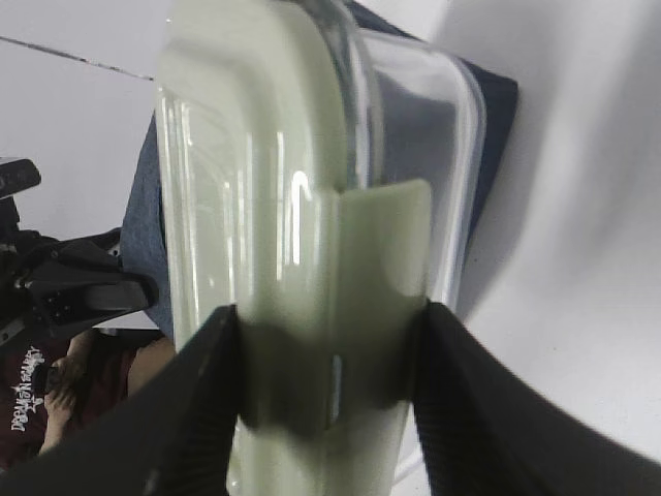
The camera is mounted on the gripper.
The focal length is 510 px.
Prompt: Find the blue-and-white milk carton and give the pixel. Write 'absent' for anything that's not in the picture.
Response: absent

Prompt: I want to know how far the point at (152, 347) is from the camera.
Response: 166.1 centimetres

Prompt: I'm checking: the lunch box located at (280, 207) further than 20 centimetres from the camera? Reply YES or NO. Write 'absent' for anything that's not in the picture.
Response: NO

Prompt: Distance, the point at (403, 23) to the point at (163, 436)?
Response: 46.0 centimetres

